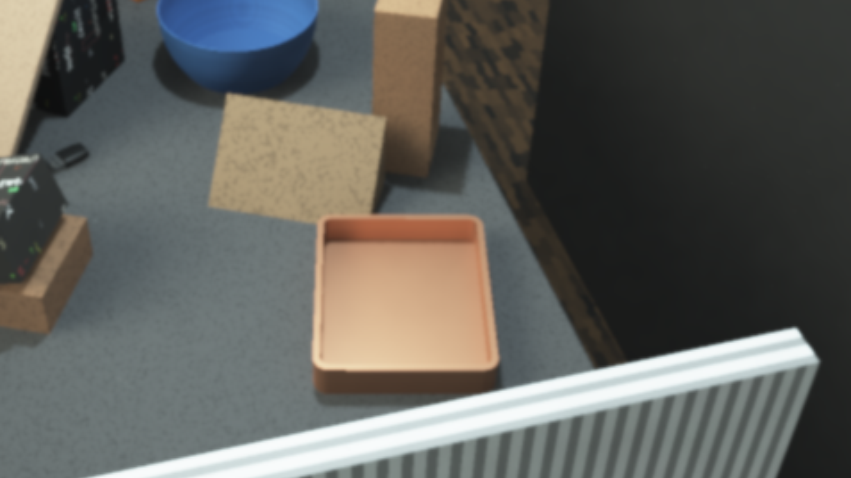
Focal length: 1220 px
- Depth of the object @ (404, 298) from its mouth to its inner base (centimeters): 2
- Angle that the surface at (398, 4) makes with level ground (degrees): 2
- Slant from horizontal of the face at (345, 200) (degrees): 47
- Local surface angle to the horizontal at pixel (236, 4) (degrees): 67
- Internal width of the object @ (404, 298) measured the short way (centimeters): 10
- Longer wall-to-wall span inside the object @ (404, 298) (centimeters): 13
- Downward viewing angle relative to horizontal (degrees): 44
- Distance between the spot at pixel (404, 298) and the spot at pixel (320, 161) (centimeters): 12
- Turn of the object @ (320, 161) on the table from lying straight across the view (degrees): 11
